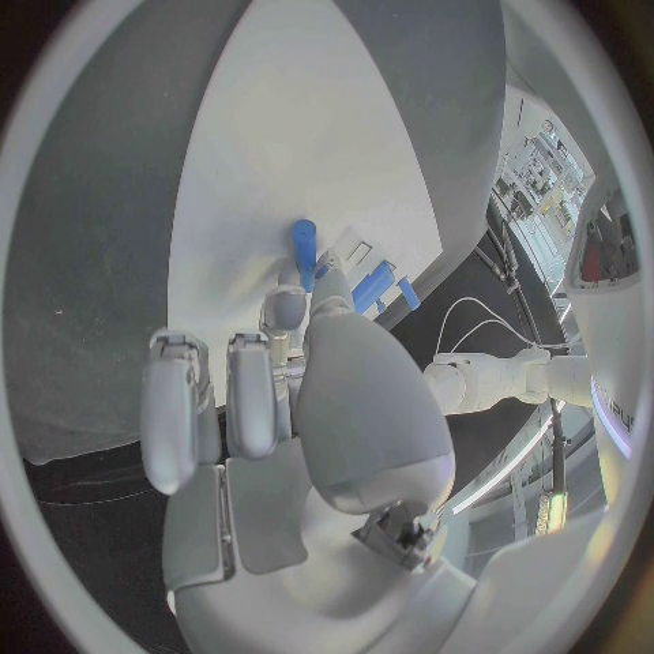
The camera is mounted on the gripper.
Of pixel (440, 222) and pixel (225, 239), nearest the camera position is pixel (225, 239).
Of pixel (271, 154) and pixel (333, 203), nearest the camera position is pixel (271, 154).
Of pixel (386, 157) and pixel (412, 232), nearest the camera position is pixel (386, 157).
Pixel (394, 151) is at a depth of 9.2 centimeters.
